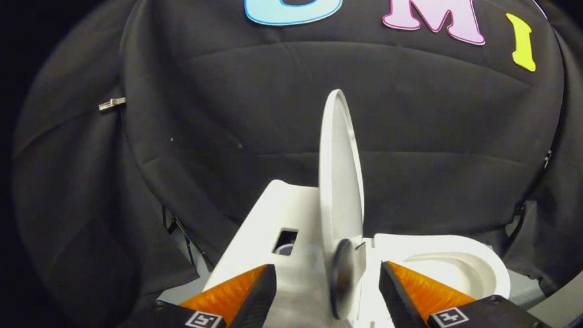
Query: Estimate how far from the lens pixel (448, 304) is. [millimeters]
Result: Around 59 millimeters.
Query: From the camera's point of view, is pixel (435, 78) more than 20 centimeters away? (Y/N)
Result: Y
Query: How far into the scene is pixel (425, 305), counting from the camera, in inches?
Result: It's about 2.6 inches away.
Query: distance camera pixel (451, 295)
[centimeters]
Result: Around 6.5 centimeters.
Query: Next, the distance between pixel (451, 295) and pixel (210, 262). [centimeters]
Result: I'd say 155.5 centimeters.
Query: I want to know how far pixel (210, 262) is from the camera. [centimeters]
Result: 127.9 centimeters.
